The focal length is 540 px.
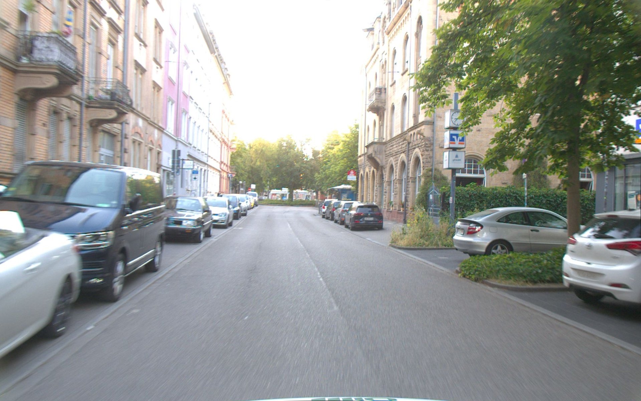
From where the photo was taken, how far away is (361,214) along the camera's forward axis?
2828 cm

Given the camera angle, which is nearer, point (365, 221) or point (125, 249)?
point (125, 249)

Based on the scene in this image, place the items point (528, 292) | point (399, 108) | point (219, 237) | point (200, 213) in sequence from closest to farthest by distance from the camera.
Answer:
point (528, 292)
point (200, 213)
point (219, 237)
point (399, 108)

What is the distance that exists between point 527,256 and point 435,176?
17747 mm

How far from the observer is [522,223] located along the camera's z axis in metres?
13.7

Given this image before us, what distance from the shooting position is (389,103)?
125 feet

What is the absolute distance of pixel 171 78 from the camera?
35.2 m

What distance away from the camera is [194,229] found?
650 inches

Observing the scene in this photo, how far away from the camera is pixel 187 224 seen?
16592 mm

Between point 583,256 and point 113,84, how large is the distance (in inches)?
824

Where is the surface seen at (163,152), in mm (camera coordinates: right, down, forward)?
(-10163, -2651, 33689)

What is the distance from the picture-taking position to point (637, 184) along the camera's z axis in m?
19.7

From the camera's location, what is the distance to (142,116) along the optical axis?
2721cm

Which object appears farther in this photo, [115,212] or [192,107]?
[192,107]

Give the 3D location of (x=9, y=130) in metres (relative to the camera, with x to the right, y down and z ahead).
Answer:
(-8.36, -1.69, 14.25)

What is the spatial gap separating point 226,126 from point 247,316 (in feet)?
234

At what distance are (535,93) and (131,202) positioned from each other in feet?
26.9

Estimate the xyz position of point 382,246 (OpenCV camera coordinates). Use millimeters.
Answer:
(1977, 1633, 18905)

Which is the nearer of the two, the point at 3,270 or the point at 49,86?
the point at 3,270

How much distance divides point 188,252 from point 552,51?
9.93 m

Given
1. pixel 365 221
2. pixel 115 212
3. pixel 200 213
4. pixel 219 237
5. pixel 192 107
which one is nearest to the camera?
pixel 115 212

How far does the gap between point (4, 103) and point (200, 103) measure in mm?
36418

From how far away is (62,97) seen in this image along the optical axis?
15869mm
